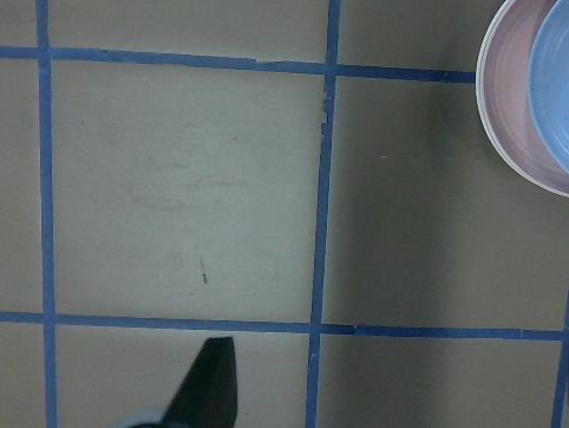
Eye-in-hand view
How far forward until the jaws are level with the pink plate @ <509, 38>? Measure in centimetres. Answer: The fingertips would come level with the pink plate @ <509, 38> after a forward move of 32.3cm.
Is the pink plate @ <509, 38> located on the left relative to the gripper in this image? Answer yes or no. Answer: No
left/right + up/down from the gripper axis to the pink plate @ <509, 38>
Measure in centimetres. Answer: The in-plane displacement from the gripper axis to the pink plate @ <509, 38> amounts to 11.6cm right and 11.7cm up.
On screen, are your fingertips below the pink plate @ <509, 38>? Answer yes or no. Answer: Yes.
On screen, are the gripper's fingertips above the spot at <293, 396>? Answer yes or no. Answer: Yes.
